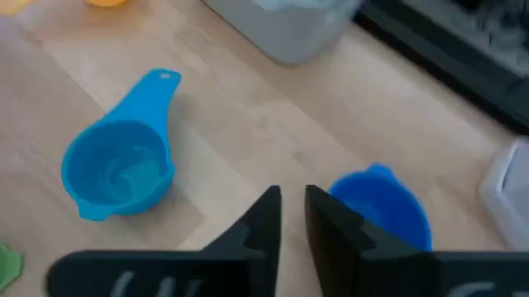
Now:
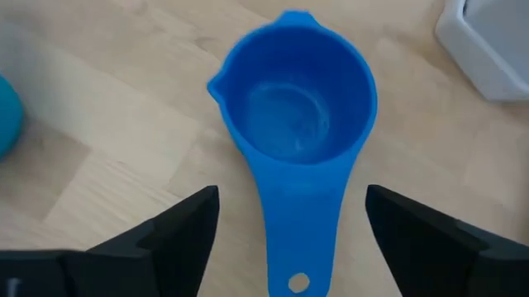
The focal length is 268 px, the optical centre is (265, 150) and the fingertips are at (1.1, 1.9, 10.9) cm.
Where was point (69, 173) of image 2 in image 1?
[188, 232]
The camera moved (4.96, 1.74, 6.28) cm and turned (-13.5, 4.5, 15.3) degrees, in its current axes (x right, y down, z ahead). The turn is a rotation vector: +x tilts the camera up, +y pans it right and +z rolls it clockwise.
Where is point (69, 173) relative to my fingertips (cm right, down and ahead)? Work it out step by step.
In image 1: (188, 232)
Lens distortion: small
Corrected for the turn = (188, 232) rotated by (13.5, -4.5, -15.3) degrees = (185, 188)
Shift in x = 185 - 69 = 116 px
Pixels from centre = 185 - 265 = -80 px
Depth = (focal length * move right - pixels from centre * move ahead) / shift = (268 * 4.96 - (-80) * 6.28) / 116 = (1329.28 - (-502.4)) / 116 = 1831.68 / 116 = 15.8 cm
Right of the camera: about -11.7 cm
Down from the camera: about 1.4 cm
Offset = (right, down, depth) - fingertips = (-11.7, 1.4, 15.8) - (1.1, 1.9, 10.9) = (-12.8, -0.5, 4.9) cm
Between the fingers? no
